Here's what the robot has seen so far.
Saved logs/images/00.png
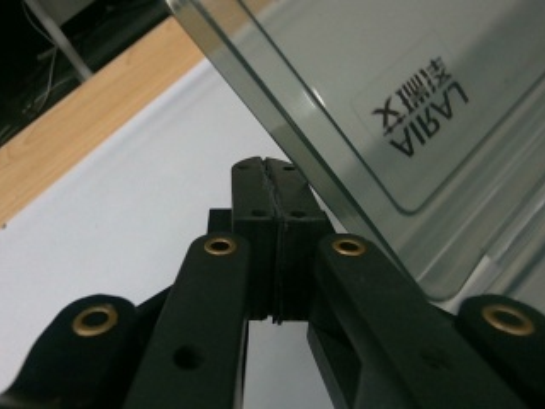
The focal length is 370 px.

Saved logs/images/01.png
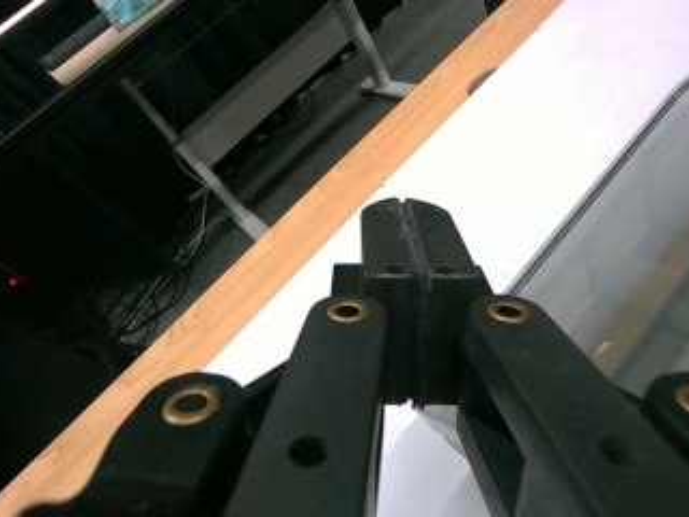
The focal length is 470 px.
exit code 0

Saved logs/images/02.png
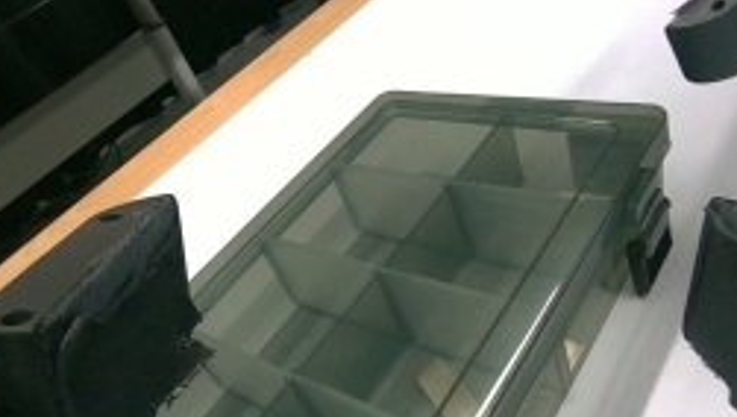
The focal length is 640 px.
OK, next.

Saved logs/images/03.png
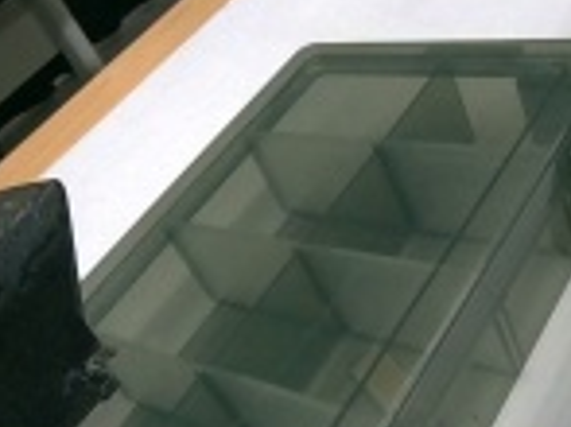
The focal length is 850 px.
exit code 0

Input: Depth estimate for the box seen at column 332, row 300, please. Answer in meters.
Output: ~0.26m
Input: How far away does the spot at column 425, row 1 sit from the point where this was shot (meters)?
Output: ~0.44m
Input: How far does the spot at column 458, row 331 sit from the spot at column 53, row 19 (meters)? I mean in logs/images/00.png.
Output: ~1.54m
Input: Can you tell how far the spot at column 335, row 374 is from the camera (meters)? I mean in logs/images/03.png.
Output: ~0.26m
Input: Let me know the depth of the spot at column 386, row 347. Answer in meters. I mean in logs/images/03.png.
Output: ~0.20m
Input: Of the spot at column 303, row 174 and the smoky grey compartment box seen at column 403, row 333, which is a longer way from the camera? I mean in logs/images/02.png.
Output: the spot at column 303, row 174
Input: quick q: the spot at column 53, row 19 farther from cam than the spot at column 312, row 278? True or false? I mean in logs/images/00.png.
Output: true
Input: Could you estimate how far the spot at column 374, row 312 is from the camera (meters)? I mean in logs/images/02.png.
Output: ~0.22m
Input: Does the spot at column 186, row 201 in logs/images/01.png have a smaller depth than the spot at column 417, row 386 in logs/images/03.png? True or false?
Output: false
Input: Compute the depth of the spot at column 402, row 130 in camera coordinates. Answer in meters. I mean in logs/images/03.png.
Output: ~0.28m
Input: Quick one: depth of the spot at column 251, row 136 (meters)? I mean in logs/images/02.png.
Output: ~0.43m
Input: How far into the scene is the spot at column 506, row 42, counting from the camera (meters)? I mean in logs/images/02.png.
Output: ~0.41m
